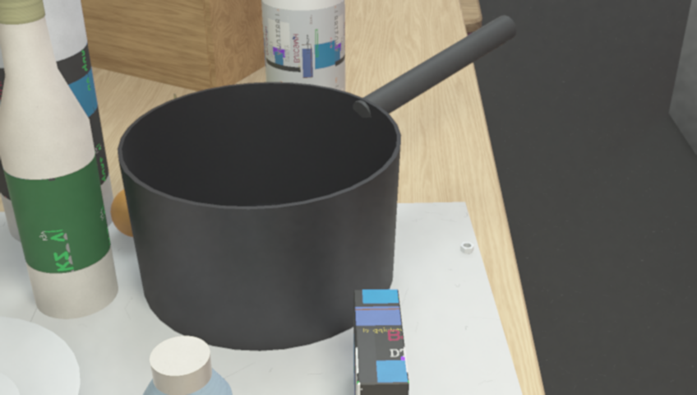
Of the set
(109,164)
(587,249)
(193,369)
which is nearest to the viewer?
(193,369)

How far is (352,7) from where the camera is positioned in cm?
122.6

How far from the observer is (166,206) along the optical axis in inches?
21.16

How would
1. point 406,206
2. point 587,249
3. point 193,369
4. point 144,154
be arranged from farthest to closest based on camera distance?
1. point 587,249
2. point 406,206
3. point 144,154
4. point 193,369

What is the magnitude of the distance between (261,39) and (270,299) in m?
0.524

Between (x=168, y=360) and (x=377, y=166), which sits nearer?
(x=168, y=360)

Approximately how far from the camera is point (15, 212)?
1.904 ft

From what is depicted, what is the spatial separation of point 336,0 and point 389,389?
409 mm

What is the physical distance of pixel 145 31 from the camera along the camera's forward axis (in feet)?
3.167

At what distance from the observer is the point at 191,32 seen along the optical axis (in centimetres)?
93.3

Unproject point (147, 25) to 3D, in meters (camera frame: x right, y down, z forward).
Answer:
(-0.227, -0.193, 0.960)

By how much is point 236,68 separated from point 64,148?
1.473 ft

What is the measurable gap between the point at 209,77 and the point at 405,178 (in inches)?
11.27

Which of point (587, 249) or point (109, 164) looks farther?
point (587, 249)

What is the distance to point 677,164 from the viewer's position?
2216mm

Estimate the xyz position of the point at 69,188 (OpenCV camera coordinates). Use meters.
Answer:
(-0.185, -0.006, 0.565)

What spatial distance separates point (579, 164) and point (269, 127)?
1651 mm

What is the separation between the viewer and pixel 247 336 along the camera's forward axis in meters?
0.575

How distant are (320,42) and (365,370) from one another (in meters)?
0.381

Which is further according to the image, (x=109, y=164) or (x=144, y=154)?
(x=109, y=164)

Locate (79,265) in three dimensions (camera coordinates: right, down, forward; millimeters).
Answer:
(-188, 47, 594)

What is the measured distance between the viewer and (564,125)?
241.9 cm

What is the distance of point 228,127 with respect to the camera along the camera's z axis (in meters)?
0.701
